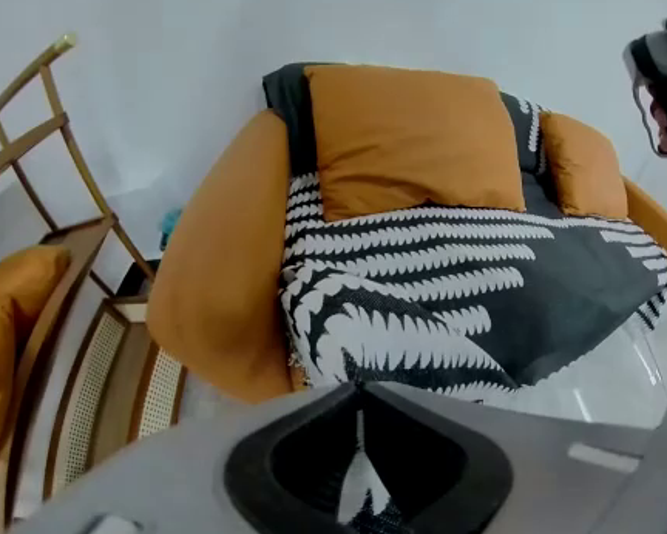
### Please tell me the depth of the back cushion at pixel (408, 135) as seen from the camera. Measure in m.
0.399 m

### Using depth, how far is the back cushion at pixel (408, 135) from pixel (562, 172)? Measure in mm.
573 mm

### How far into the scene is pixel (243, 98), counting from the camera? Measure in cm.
52.0 cm

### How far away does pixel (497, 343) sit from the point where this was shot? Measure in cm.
27.9 cm

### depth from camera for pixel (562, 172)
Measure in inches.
19.4 in

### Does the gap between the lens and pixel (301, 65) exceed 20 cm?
yes

